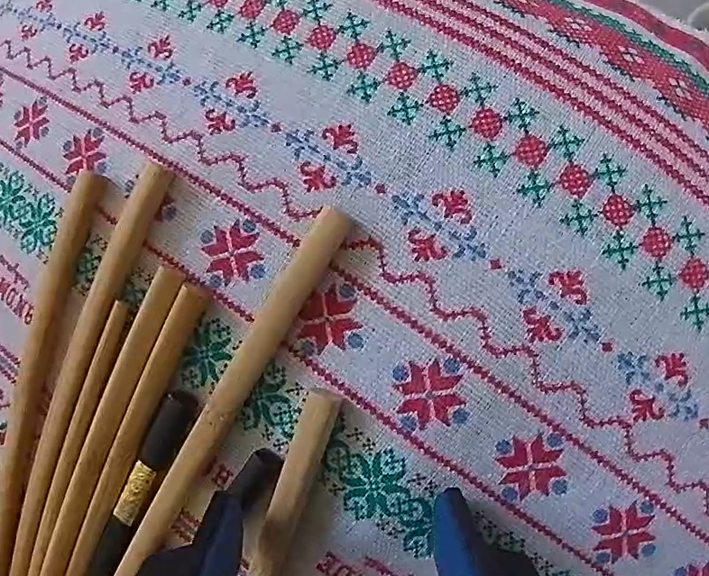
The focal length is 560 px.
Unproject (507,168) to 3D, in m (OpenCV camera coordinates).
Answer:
(0.033, -0.027, 0.117)

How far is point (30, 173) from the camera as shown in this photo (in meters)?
0.149

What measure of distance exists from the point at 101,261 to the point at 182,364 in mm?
35

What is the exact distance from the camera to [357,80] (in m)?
0.125

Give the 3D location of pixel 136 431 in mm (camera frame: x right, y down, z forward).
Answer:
(-57, 36, 133)

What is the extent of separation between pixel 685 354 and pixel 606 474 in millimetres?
32

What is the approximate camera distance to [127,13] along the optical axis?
0.464 ft

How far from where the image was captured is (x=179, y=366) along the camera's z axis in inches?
5.31

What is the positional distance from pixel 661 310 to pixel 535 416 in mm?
37

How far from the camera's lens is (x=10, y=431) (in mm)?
142

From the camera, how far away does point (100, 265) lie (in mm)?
135

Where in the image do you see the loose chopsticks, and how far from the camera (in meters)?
[94,384], 0.136 meters

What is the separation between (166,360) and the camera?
0.427 ft

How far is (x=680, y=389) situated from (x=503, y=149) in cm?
6.6

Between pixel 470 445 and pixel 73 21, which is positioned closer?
pixel 470 445

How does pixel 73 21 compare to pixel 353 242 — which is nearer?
pixel 353 242

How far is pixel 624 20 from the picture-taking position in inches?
4.94
